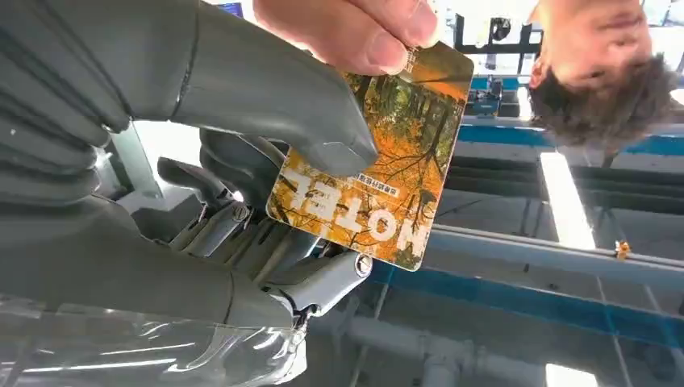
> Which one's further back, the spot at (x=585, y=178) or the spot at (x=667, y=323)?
spot at (x=585, y=178)
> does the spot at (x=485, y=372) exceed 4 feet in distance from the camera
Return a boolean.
true
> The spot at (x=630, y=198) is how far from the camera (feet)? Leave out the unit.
9.6
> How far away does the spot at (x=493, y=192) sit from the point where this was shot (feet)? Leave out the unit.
11.2
